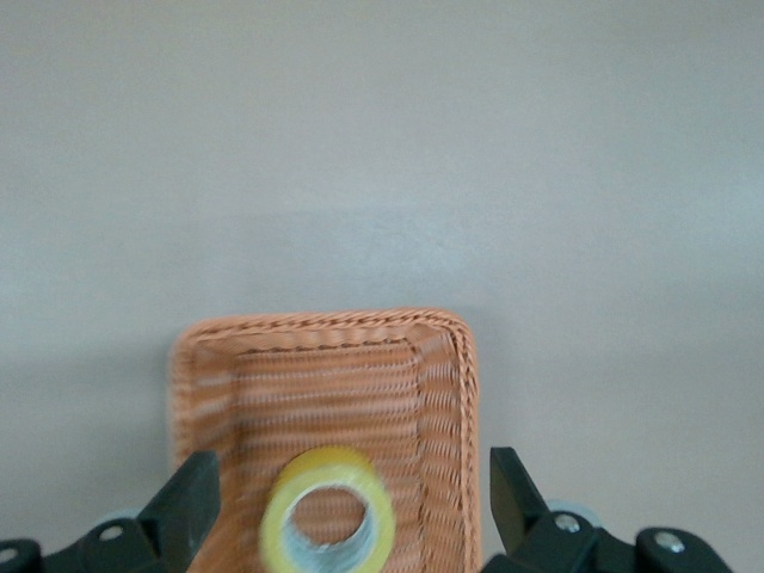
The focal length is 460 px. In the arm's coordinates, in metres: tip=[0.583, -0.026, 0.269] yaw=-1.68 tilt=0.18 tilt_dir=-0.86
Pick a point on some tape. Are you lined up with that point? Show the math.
Tape: at (288, 552)
Spot straight below the gripper: (334, 358)
Error right in the picture ≈ -0.041 m
Error up in the picture ≈ -0.157 m
Picture right, in the arm's axes = (cos(yaw), sin(yaw)) = (cos(-1.68), sin(-1.68)) = (-0.109, -0.994)
Picture up, in the arm's axes = (-sin(yaw), cos(yaw)) = (0.994, -0.109)
Move = error right * picture right + error up * picture up = -0.041 * (-0.109, -0.994) + (-0.157) * (0.994, -0.109) = (-0.152, 0.058) m
Goal = tip + move = (0.583, -0.026) + (-0.152, 0.058) = (0.431, 0.032) m
Length of the move = sqrt((-0.152)^2 + 0.058^2) = 0.163 m
Lined up (within 0.02 m)? 0.163 >= 0.02, so no
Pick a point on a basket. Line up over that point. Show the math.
Basket: at (380, 382)
Spot straight below the gripper: (334, 358)
Error right in the picture ≈ 0.043 m
Error up in the picture ≈ -0.023 m
Picture right, in the arm's axes = (cos(yaw), sin(yaw)) = (cos(-1.68), sin(-1.68)) = (-0.109, -0.994)
Picture up, in the arm's axes = (-sin(yaw), cos(yaw)) = (0.994, -0.109)
Move = error right * picture right + error up * picture up = 0.043 * (-0.109, -0.994) + (-0.023) * (0.994, -0.109) = (-0.028, -0.040) m
Goal = tip + move = (0.583, -0.026) + (-0.028, -0.040) = (0.555, -0.066) m
Length of the move = sqrt((-0.028)^2 + (-0.040)^2) = 0.049 m
Lined up before the move (within 0.02 m)? 0.049 >= 0.02, so no
